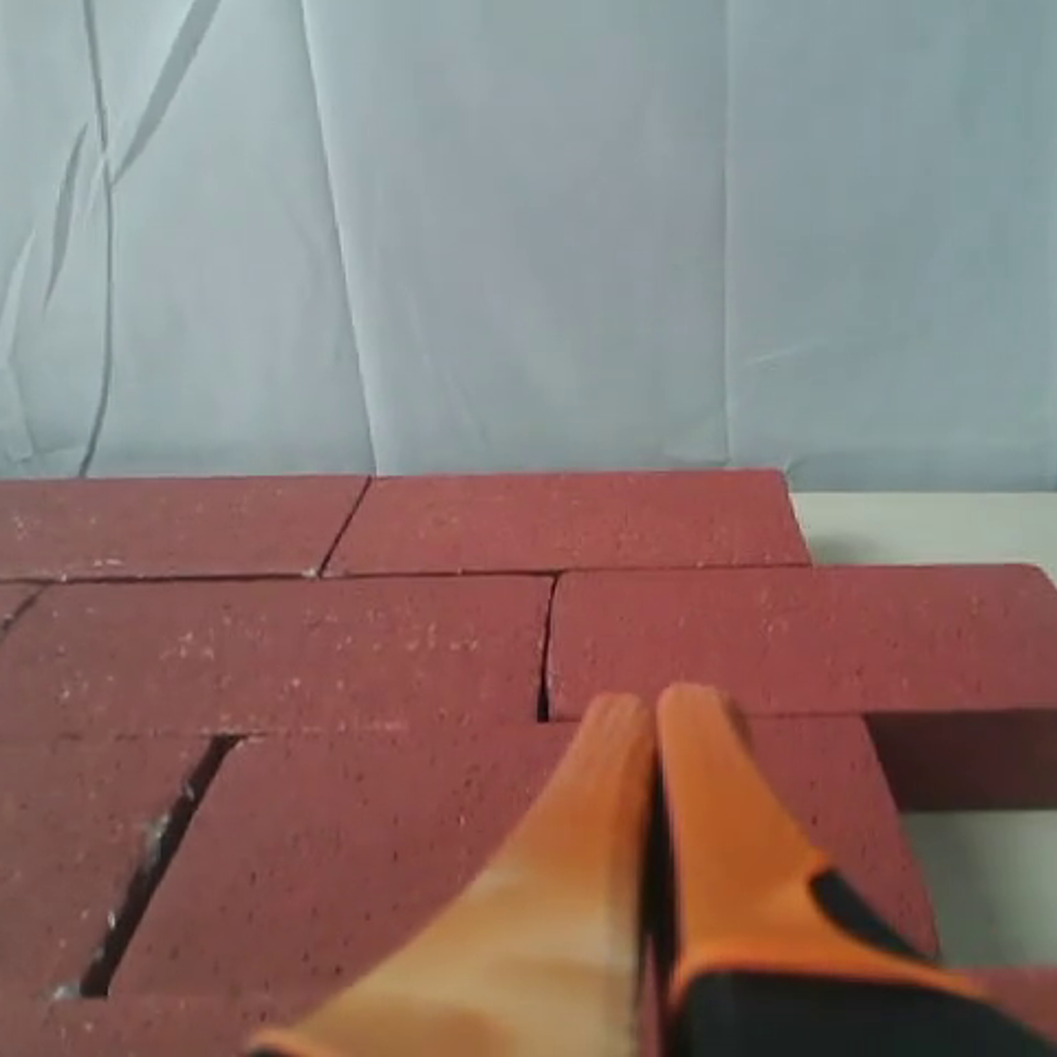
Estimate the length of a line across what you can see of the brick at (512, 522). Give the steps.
Actual size ≈ 23.2 cm
Edges: (348, 526), (792, 517)
Size in pixels = √((792 - 348)² + (526 - 517)²) = 444 px
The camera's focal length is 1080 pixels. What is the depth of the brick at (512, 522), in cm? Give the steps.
Depth = focal length · actual size / size in pixels = 1080 · 23.2 / 444 = 56.4 cm
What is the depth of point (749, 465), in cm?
72.8
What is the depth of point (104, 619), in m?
0.485
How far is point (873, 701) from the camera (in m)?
0.426
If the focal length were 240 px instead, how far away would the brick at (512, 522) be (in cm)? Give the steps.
Depth = focal length · actual size / size in pixels = 240 · 23.2 / 444 = 12.5 cm
